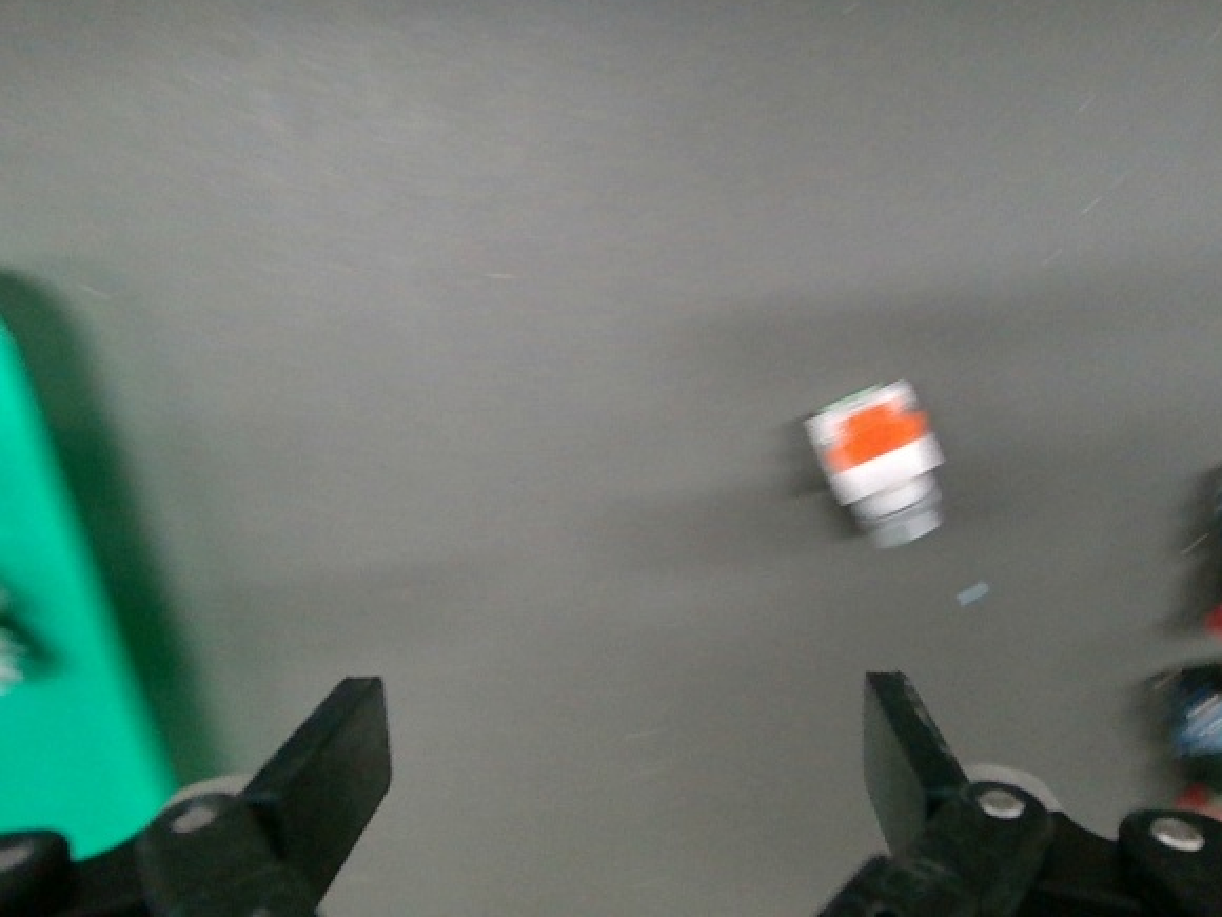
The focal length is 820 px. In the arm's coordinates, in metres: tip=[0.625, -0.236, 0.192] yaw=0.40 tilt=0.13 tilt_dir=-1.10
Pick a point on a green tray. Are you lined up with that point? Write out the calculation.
Green tray: at (87, 774)
Going straight down, the gripper lands at: (652, 465)
Gap right in the picture ≈ -0.275 m
Gap up in the picture ≈ -0.147 m
Picture right, in the arm's axes = (cos(yaw), sin(yaw)) = (cos(0.40), sin(0.40)) = (0.921, 0.389)
Picture up, in the arm's axes = (-sin(yaw), cos(yaw)) = (-0.389, 0.921)
Move = gap right × picture right + gap up × picture up = -0.275 × (0.921, 0.389) + (-0.147) × (-0.389, 0.921) = (-0.196, -0.242) m
Goal = tip + move = (0.625, -0.236) + (-0.196, -0.242) = (0.429, -0.478) m
Length of the move = √((-0.196)² + (-0.242)²) = 0.311 m
Lined up (within 0.02 m)? 0.311 ≥ 0.02, so no
